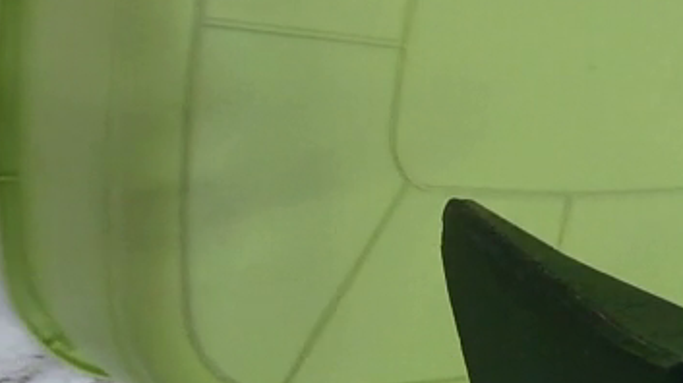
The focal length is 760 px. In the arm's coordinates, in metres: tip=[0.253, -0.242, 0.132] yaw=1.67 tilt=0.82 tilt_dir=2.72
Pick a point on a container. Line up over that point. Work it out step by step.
Container: pixel (457, 14)
Spot straight below the gripper: (139, 168)
Gap right in the image ≈ 0.097 m
Gap up in the image ≈ 0.036 m
Image right, in the arm's axes = (cos(yaw), sin(yaw)) = (cos(1.67), sin(1.67)) = (-0.099, 0.995)
Image up, in the arm's axes = (-sin(yaw), cos(yaw)) = (-0.995, -0.099)
Move = gap right × image right + gap up × image up = 0.097 × (-0.099, 0.995) + 0.036 × (-0.995, -0.099) = (-0.045, 0.093) m
Target = tip + move = (0.253, -0.242) + (-0.045, 0.093) = (0.208, -0.149) m
Length of the move = √((-0.045)² + 0.093²) = 0.103 m
Lined up already (within 0.02 m)? 0.103 ≥ 0.02, so no
